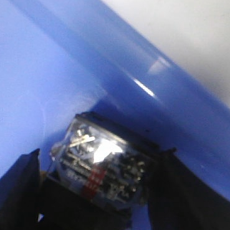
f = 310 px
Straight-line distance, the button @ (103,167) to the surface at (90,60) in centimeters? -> Around 4.1 centimeters.
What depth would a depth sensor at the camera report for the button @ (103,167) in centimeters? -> Around 10.7 centimeters.
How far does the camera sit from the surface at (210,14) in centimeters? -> Around 12.5 centimeters.
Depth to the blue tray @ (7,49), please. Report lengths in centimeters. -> Around 13.6 centimeters.
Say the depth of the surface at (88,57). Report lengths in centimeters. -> Around 11.7 centimeters.
